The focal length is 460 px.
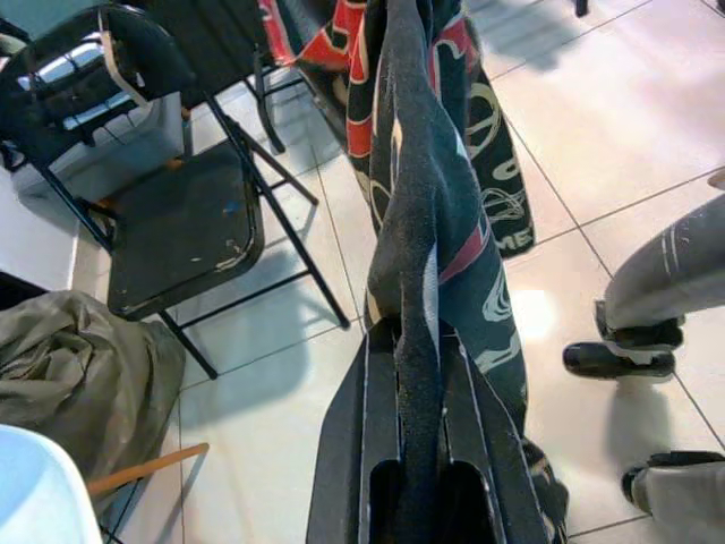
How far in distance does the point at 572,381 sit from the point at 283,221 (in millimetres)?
676

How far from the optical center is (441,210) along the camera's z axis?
0.312 ft

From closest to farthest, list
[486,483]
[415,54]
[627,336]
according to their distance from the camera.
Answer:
1. [486,483]
2. [415,54]
3. [627,336]

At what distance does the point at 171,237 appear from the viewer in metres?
0.926

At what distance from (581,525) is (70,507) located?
82.9cm

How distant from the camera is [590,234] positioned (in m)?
1.007

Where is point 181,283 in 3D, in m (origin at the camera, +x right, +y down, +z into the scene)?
(-0.345, 0.024, 0.857)

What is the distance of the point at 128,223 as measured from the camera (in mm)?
999

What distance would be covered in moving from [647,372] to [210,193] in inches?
35.69

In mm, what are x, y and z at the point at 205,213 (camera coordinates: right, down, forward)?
(-323, -116, 923)

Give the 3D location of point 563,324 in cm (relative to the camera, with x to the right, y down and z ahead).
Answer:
(40.9, 11.0, 93.9)

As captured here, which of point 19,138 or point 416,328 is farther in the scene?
point 19,138

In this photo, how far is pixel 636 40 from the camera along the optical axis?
121.6 centimetres

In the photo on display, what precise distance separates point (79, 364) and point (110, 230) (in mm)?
368

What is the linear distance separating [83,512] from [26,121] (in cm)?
69.4

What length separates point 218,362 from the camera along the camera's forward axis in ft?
3.839

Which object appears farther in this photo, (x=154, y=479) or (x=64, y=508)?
(x=154, y=479)

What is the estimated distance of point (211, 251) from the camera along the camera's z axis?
2.843 feet

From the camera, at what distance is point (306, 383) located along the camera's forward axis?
3.476ft

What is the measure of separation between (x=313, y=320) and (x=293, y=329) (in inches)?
2.13

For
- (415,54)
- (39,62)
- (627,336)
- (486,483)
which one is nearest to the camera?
(486,483)

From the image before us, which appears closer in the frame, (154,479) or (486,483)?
(486,483)

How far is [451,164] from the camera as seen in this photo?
9.9 cm
